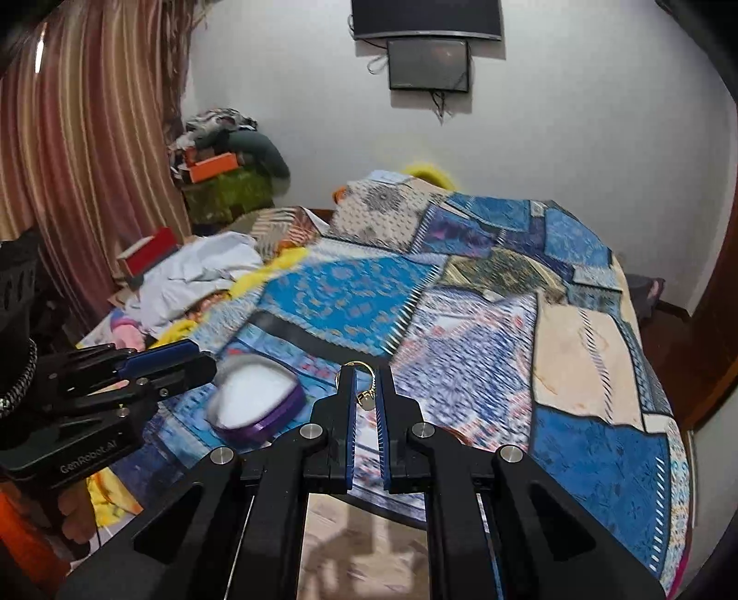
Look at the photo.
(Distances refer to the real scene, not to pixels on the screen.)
**So how far is the spot at (441, 412) from the spot at (427, 292)?**
20.7 centimetres

**Is the spot at (489, 158) nearer to the camera than the spot at (427, 292), or the other way round?**
The spot at (427, 292)

**Which is the far one, the spot at (242, 461) or the spot at (529, 198)?**
The spot at (529, 198)

**Tell me how far it is between the spot at (529, 198) and the spot at (242, 461).**
160.3 centimetres

**Distance from camera: which is greater, the spot at (441, 412) or the spot at (408, 287)?**
The spot at (408, 287)

**Give me the range from the camera to the spot at (560, 157).**
101.6 centimetres

**how far apart the spot at (560, 157) and the spot at (408, 287)**
131.7 centimetres

